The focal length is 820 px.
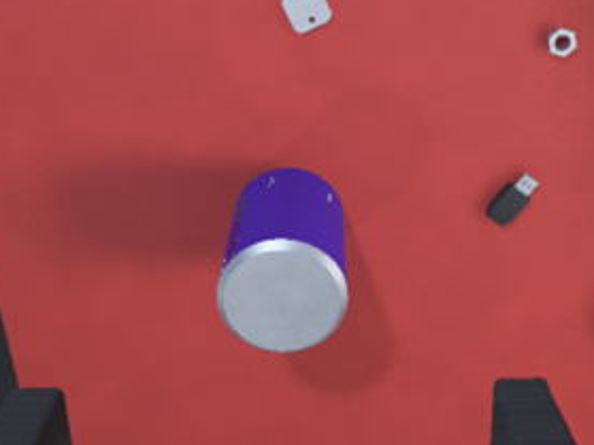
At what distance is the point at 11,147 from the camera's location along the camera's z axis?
0.549 meters

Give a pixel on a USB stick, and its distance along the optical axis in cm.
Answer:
(512, 199), 54.6 cm

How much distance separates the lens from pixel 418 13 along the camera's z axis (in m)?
0.501

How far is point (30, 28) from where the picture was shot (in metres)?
0.513

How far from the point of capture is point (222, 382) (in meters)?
0.630

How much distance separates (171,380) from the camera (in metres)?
0.631

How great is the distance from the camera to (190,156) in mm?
549

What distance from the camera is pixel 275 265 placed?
0.458 meters

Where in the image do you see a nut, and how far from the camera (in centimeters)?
(569,41), 50.0 centimeters

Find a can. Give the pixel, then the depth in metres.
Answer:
(284, 262), 0.457 metres
